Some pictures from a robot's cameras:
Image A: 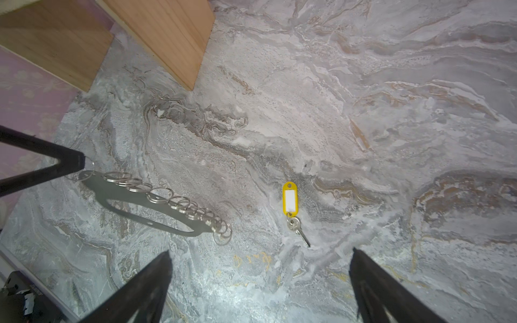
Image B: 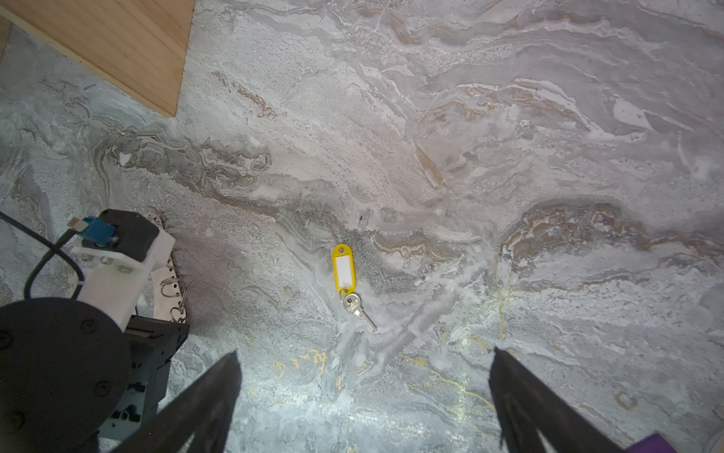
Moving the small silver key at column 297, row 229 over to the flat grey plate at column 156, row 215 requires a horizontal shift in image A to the left.
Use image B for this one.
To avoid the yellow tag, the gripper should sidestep right.
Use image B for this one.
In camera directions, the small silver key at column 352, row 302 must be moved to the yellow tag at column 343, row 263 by 1.0 cm left, 3.6 cm up and 0.7 cm forward.
